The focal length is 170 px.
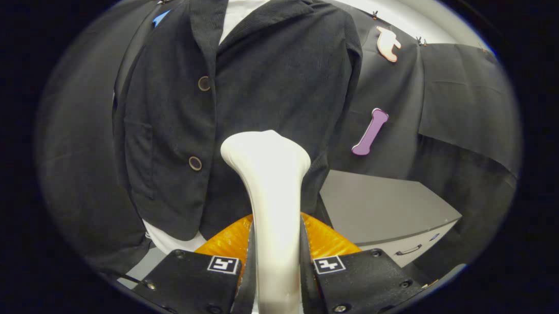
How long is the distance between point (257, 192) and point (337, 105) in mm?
190

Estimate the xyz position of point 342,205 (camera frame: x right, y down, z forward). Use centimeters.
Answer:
(13.4, 12.1, 32.9)

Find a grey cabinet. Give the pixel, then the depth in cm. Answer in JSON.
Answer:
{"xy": [383, 203], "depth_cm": 35.9}

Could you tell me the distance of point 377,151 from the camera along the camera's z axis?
2.789 feet

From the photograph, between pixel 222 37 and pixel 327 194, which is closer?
pixel 222 37

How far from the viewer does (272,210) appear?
117mm

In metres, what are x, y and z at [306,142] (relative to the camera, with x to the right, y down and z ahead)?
(0.039, -0.023, 0.237)

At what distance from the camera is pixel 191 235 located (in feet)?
0.830

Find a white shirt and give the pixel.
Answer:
(237, 12)

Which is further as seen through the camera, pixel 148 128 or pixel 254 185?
pixel 148 128

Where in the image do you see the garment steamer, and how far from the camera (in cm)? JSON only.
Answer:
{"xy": [268, 188], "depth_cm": 12.5}

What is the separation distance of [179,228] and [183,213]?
48 millimetres

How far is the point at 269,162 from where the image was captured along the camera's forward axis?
137 mm

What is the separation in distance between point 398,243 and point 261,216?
0.316 metres

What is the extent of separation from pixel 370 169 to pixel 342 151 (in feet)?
0.868

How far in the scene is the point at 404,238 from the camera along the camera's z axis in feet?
0.770

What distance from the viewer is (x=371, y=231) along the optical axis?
0.825 feet

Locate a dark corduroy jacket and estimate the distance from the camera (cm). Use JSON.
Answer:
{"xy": [255, 91], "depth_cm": 21.3}

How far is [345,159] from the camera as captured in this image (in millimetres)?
837

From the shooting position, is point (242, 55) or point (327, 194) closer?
point (242, 55)

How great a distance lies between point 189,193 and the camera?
23.6cm
